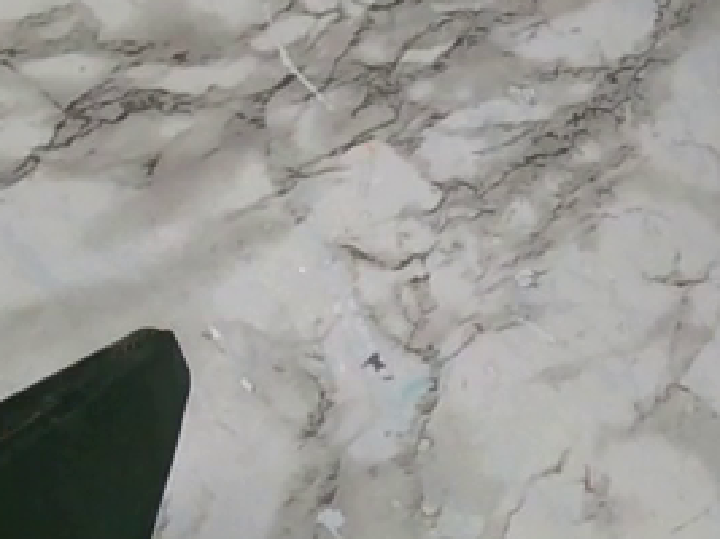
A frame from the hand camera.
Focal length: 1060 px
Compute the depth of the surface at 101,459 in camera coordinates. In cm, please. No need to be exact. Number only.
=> 13
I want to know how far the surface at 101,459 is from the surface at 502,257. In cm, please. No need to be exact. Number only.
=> 23
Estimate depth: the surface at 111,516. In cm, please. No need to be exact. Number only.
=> 13
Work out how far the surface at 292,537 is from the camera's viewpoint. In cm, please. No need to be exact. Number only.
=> 29
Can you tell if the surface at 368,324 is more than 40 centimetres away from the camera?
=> No.
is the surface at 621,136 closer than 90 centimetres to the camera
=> Yes.
